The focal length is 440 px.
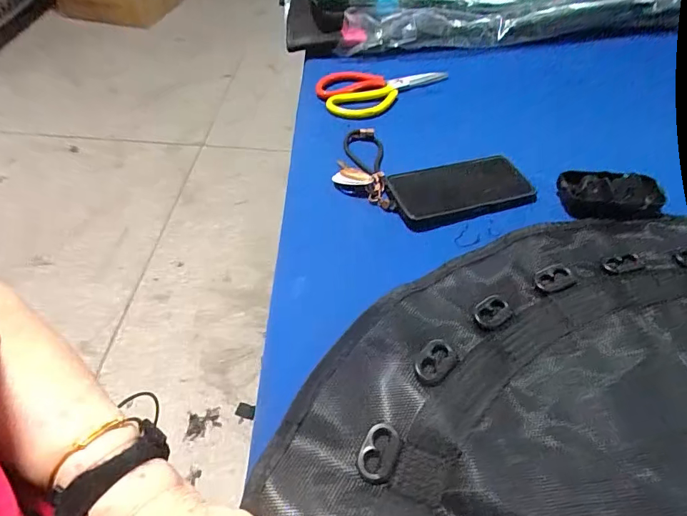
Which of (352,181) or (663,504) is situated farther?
(352,181)

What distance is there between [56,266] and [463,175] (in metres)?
1.36

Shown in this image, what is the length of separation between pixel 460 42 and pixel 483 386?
63.8 centimetres

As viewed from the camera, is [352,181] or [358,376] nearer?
[358,376]

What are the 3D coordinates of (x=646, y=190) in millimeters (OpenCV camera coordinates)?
(343, -76, 503)

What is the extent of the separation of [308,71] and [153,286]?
0.90 metres

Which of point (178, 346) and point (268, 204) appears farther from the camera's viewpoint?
point (268, 204)

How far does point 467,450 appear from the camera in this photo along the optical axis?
31.6 centimetres

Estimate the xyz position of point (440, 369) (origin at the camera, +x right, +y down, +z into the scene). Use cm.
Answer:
(7.7, 8.8, 35.1)

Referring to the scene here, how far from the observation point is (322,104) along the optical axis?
0.63m

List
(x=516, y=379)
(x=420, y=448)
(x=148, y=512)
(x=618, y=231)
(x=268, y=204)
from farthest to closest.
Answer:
(x=268, y=204)
(x=618, y=231)
(x=516, y=379)
(x=420, y=448)
(x=148, y=512)

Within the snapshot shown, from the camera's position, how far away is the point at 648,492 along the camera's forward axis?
1.002 ft

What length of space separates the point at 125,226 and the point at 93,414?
1.38 m

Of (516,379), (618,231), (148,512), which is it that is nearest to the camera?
(148,512)

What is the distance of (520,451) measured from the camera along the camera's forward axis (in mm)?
320

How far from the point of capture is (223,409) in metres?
1.09

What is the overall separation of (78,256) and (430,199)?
1.38 metres

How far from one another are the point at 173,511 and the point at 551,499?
0.814 ft

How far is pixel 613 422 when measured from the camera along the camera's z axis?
342 millimetres

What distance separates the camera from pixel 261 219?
5.077 feet

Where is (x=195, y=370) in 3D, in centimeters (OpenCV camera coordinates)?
(-38.9, 29.5, 116.5)

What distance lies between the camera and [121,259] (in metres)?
1.42

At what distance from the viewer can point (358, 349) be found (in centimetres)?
36.1
